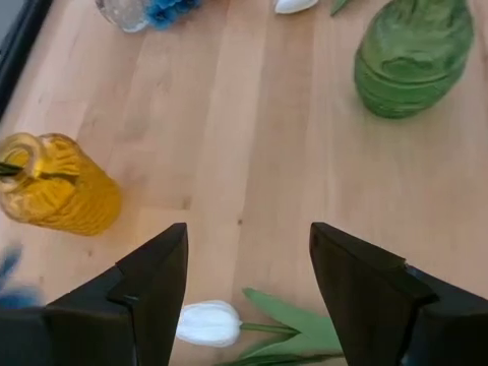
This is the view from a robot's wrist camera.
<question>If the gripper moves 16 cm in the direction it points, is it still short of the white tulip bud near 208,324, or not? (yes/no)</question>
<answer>no</answer>
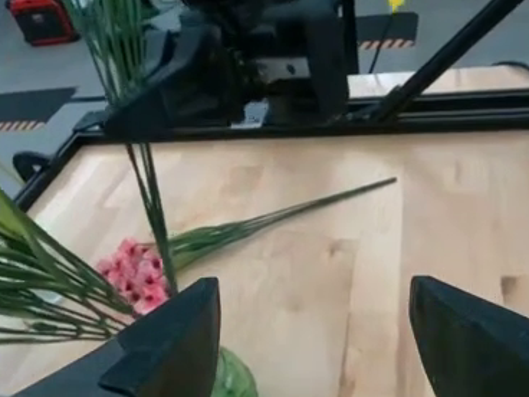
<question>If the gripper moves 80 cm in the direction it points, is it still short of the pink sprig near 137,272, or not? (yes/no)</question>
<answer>no</answer>
